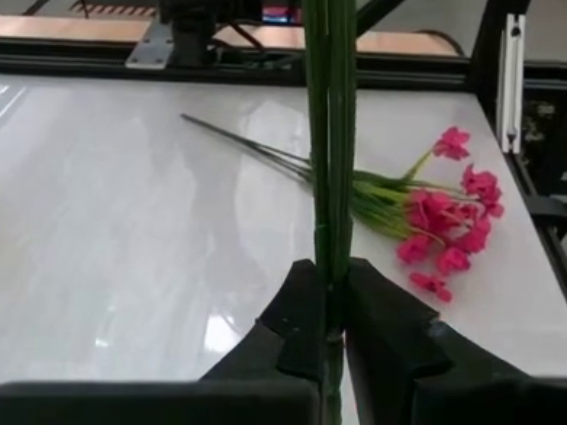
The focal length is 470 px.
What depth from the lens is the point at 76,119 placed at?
1.787 ft

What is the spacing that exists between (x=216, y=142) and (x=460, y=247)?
0.28 metres

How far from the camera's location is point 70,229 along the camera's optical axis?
422mm

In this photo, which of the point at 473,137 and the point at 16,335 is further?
the point at 473,137

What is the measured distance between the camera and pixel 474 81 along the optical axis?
0.58 m

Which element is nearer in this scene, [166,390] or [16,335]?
[166,390]

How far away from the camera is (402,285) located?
38.2 centimetres

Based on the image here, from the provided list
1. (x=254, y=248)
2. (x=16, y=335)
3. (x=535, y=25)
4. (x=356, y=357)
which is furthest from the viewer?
(x=535, y=25)

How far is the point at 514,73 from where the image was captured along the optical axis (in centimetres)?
52.9

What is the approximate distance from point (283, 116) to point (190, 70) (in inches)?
5.80

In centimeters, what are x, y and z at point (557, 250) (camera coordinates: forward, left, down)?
(41.1, -24.2, 3.3)

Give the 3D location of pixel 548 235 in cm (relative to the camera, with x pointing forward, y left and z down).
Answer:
(42.5, -24.2, 2.1)

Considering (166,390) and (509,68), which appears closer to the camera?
(166,390)

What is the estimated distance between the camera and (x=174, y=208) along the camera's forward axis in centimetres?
44.3

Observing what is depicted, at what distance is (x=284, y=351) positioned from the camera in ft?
0.21

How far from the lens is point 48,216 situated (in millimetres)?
434

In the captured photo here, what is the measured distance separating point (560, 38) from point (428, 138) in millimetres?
2793

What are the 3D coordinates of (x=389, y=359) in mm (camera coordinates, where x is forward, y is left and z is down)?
(68, -15, 21)

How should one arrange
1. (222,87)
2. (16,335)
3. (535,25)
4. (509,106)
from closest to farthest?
(16,335) < (509,106) < (222,87) < (535,25)

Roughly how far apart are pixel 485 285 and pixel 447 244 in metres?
0.04

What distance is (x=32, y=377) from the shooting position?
32.4cm

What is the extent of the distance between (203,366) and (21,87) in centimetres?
46.4

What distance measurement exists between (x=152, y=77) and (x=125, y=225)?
10.17 inches
